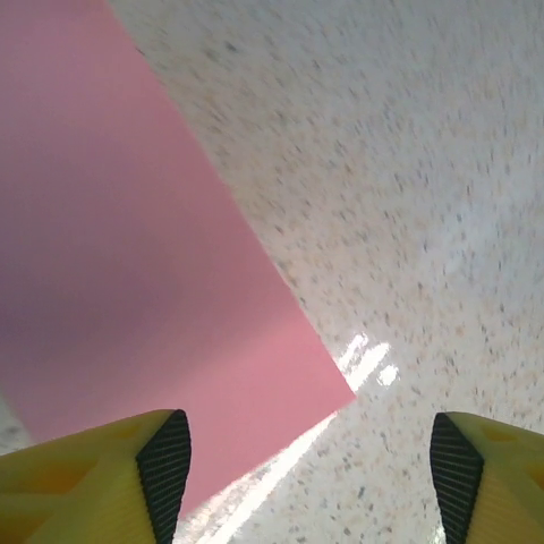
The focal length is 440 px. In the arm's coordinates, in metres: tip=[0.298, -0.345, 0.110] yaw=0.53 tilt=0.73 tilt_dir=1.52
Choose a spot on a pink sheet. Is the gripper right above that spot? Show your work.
Pink sheet: pixel (111, 286)
Where the gripper would land: (207, 381)
Gap right in the picture ≈ -0.038 m
Gap up in the picture ≈ 0.038 m
Picture right, in the arm's axes = (cos(yaw), sin(yaw)) = (cos(0.53), sin(0.53)) = (0.863, 0.506)
Picture up, in the arm's axes = (-sin(yaw), cos(yaw)) = (-0.506, 0.863)
Move = gap right · picture right + gap up · picture up = -0.038 · (0.863, 0.506) + 0.038 · (-0.506, 0.863) = (-0.052, 0.014) m
New position = tip + move = (0.298, -0.345) + (-0.052, 0.014) = (0.246, -0.331) m
Distance to move = √((-0.052)² + 0.014²) = 0.054 m
Lined up (within 0.02 m)? 0.054 ≥ 0.02, so no
